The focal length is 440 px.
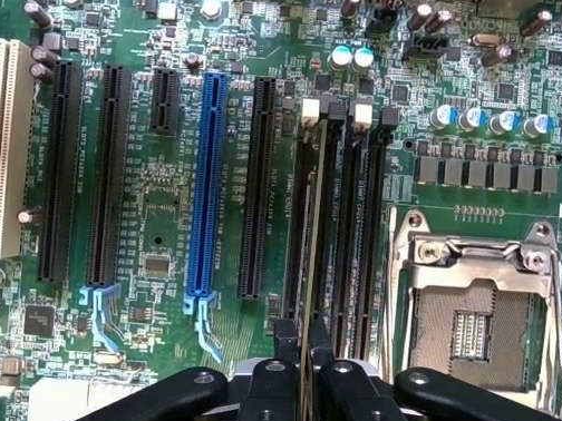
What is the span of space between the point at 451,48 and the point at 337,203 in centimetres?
8.3

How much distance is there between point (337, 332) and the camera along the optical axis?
0.603ft

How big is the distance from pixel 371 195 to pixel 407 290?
0.04 m

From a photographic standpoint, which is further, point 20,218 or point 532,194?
point 532,194

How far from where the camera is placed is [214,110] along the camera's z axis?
0.572ft

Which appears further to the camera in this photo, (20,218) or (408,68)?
(408,68)

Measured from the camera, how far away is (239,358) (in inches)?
7.26

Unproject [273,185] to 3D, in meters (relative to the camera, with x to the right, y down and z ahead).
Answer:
(-0.003, -0.011, 0.185)

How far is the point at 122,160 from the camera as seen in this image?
17.8cm

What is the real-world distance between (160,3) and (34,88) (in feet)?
0.21

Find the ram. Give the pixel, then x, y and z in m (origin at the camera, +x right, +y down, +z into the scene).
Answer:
(312, 227), at (0.013, 0.007, 0.183)

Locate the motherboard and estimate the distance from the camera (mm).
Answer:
(166, 215), 183 mm

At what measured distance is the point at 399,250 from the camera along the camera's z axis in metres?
0.19

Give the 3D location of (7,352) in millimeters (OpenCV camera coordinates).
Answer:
(-115, 60, 178)

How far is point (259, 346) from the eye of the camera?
18.4 centimetres

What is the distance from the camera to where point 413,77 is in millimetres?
189

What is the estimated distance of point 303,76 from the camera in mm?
186

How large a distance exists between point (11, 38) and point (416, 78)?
172 mm
